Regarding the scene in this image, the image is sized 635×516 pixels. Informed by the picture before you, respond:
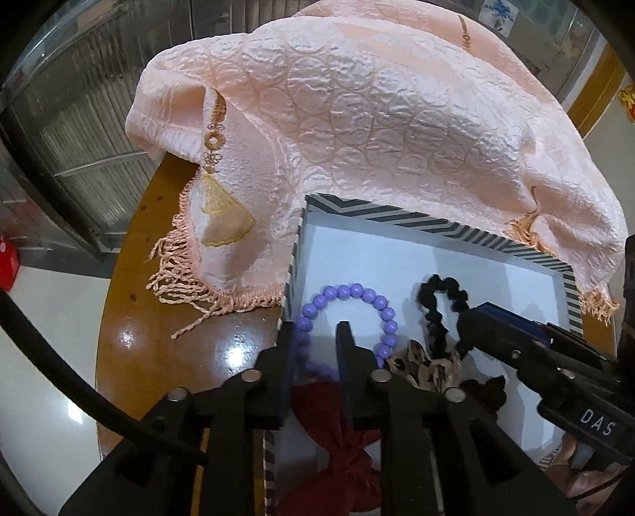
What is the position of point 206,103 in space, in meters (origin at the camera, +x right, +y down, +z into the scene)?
(-0.059, -0.086, 0.097)

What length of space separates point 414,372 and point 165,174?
0.273m

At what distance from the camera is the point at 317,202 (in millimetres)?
154

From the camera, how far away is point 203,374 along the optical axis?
0.456 ft

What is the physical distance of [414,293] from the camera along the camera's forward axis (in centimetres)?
17.2

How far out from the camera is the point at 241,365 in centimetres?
14.6

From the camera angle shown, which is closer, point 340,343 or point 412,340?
point 340,343

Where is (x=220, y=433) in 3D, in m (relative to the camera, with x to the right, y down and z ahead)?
(-0.027, 0.046, 0.052)

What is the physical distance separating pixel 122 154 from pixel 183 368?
69.9 cm

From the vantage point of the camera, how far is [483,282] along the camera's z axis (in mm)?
185

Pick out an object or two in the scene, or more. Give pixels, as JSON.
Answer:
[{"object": "purple bead bracelet", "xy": [349, 294]}]

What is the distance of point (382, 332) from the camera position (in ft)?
0.519

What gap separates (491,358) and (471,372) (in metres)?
0.028

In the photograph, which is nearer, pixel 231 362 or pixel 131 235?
pixel 231 362

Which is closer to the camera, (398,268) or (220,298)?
(220,298)

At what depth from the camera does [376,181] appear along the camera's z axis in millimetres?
199

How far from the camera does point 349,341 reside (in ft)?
0.330

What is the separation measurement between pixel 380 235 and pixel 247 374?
0.142 metres
